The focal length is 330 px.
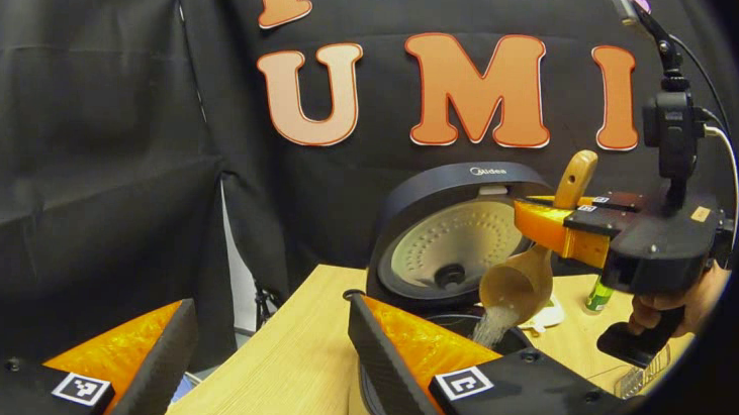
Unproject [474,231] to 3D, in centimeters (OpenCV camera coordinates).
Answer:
(12.5, 3.4, 36.7)

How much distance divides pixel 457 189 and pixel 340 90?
25.30 inches

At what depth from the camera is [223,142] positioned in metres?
0.939

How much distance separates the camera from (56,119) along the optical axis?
1.264ft

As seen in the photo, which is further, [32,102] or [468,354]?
[32,102]

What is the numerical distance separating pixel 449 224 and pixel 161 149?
75.6 cm

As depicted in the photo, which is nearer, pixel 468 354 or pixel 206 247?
pixel 468 354

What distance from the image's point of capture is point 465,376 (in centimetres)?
8.3

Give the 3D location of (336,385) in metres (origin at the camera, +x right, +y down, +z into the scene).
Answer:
(-0.026, 0.329, 0.457)

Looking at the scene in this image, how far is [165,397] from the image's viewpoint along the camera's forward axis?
0.262ft

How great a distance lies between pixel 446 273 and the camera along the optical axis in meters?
0.412

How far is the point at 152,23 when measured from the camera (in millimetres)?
634

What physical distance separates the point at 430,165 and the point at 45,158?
0.889 m

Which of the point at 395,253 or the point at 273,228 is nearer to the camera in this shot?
the point at 395,253

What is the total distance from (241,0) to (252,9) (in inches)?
2.55

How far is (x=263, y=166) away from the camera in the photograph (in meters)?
1.002

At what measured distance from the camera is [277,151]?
0.977 m
